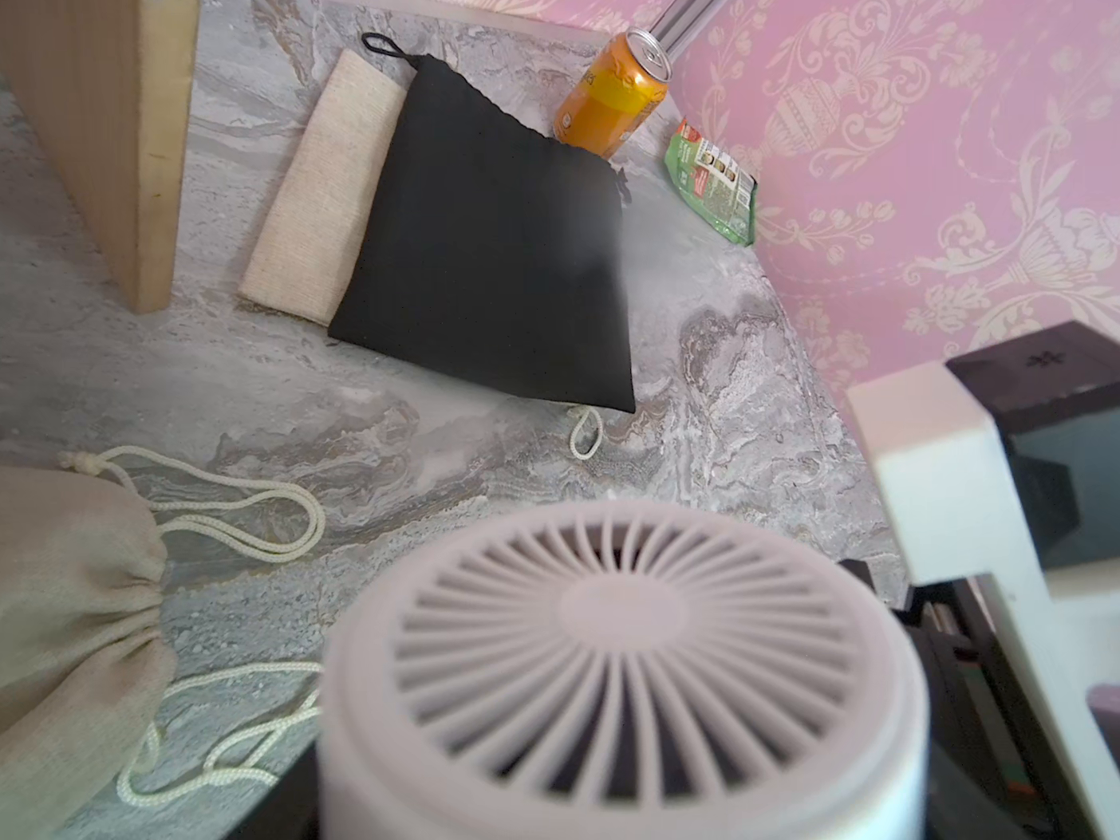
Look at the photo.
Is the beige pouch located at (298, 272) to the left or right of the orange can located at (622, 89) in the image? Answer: Left
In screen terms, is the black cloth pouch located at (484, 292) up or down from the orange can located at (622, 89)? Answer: Down
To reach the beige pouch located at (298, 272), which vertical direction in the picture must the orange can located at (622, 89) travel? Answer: Down
